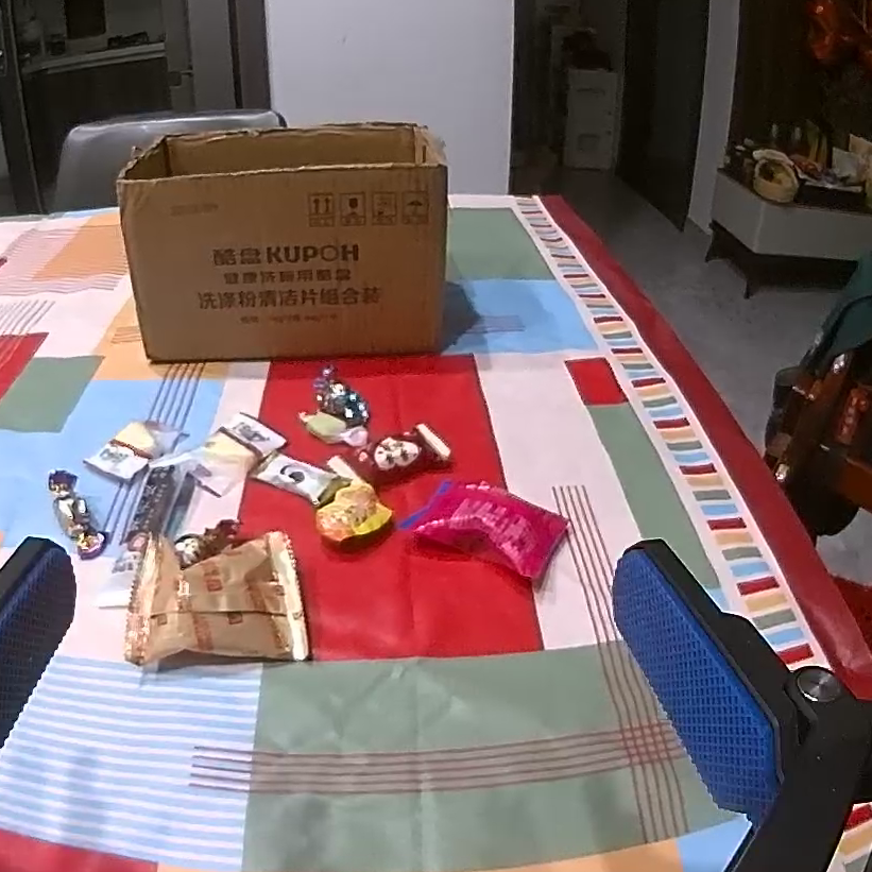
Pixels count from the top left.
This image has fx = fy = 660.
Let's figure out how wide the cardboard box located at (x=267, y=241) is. About 0.230 m
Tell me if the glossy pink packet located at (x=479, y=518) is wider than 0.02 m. Yes
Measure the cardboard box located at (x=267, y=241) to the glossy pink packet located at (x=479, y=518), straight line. About 0.242 m
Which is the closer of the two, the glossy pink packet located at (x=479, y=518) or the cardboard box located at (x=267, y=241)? The glossy pink packet
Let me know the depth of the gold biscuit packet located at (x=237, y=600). About 0.281 m
